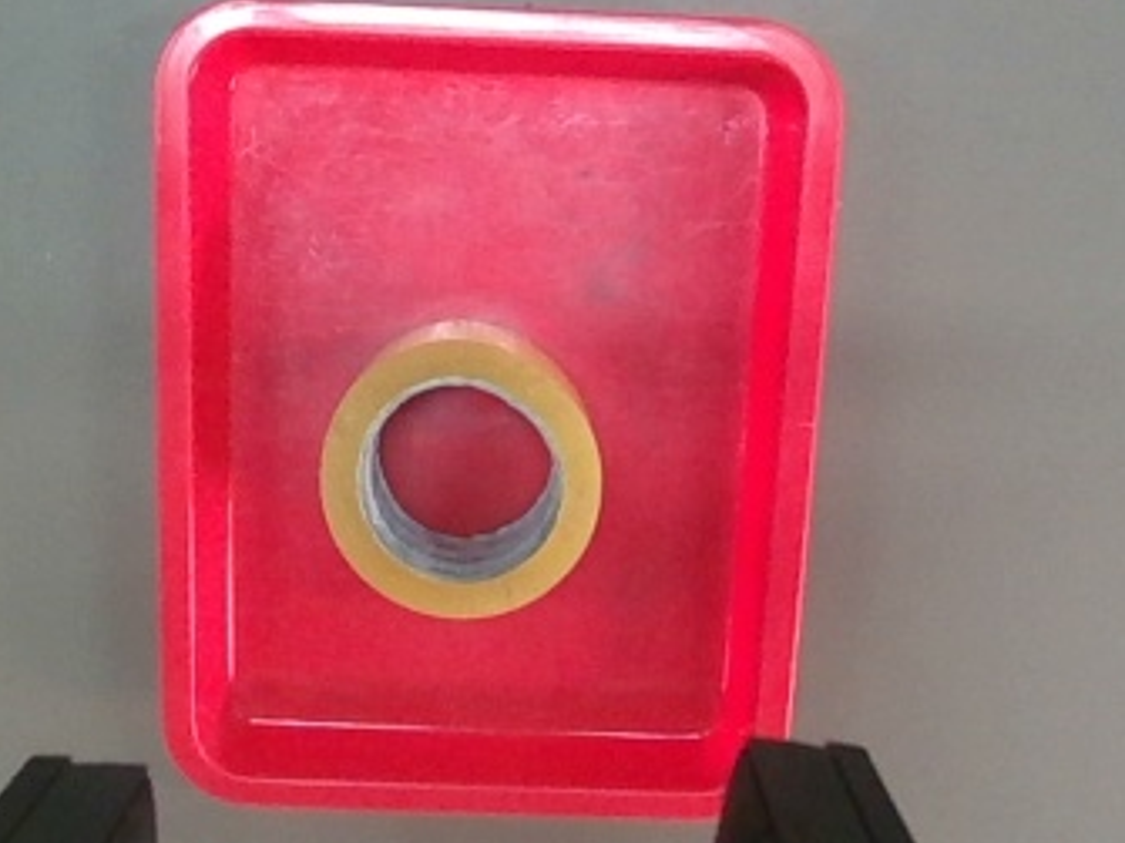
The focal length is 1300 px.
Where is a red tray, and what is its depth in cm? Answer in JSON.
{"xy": [592, 199], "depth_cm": 53.4}
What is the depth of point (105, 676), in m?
0.57
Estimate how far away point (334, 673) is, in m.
0.57
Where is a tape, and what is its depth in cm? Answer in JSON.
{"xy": [441, 575], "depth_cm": 51.5}
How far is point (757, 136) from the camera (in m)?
0.53
